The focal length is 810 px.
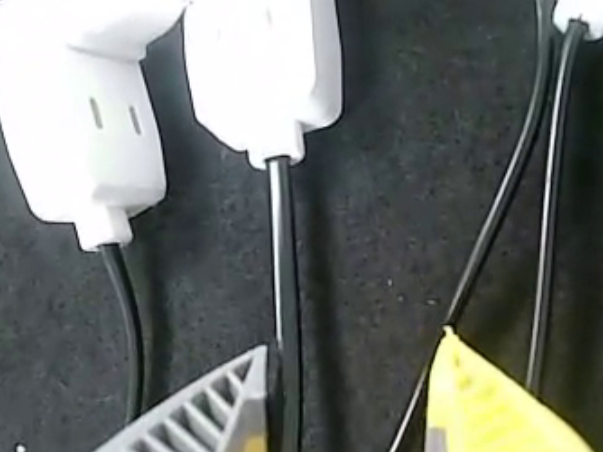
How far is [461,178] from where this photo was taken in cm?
16.3

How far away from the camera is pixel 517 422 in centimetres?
10.9

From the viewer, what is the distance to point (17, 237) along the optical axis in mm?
210

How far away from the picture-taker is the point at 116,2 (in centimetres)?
17.2

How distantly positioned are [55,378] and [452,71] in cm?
11.5

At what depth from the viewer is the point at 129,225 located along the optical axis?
0.187 meters

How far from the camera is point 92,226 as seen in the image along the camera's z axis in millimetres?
181

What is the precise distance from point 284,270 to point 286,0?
0.182ft

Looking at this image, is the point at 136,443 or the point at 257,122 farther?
the point at 257,122

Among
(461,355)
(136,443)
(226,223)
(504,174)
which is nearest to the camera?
(136,443)

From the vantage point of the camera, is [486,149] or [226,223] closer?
[486,149]

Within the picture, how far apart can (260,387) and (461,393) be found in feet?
0.096

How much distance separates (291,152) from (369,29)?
0.112ft

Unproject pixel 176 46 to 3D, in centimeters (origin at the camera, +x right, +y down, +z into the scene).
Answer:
(-3.1, -4.4, 20.4)

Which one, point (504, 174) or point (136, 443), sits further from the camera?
point (504, 174)

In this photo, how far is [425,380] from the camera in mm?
155

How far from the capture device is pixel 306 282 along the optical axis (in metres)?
0.172

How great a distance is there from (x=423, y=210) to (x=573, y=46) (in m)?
0.042

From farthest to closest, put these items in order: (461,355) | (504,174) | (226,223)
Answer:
(226,223), (504,174), (461,355)

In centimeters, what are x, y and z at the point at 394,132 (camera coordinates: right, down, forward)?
(2.0, -2.0, 17.3)

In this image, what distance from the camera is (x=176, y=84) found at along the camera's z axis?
7.92 inches

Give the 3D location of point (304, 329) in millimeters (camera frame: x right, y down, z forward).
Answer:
(1, 22, 169)

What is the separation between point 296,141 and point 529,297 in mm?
58
